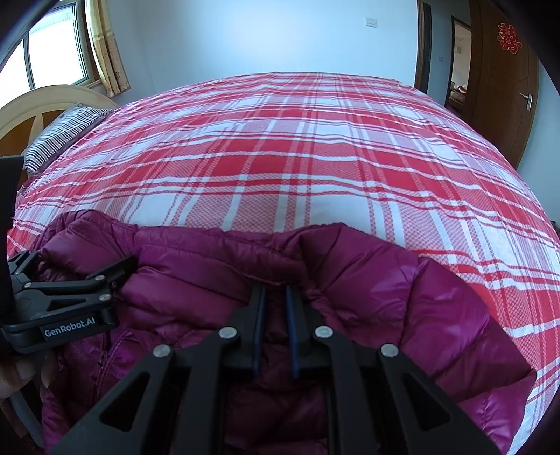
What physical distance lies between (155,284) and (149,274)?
0.010 meters

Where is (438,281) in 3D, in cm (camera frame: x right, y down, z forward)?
(9.1, 2.4, 9.1)

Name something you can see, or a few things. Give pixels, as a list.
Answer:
- yellow curtain (106,48)
- window (52,59)

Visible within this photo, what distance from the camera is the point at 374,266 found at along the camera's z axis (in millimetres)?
104

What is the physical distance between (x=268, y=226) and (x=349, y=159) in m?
0.110

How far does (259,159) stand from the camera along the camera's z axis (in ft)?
0.627

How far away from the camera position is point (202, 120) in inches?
11.70

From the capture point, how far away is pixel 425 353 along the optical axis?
7.3 centimetres

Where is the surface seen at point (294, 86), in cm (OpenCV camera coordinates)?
(4.8, -37.1, 43.0)

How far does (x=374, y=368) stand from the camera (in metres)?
0.060

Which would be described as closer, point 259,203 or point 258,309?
point 258,309

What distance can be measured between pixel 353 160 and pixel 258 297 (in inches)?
6.06

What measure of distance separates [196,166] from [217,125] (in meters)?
0.119

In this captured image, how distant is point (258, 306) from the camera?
9.4cm

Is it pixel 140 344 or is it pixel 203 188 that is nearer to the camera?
pixel 140 344

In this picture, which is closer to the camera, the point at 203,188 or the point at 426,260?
the point at 426,260

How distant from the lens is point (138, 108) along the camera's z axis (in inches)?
22.70

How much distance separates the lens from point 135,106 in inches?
24.62
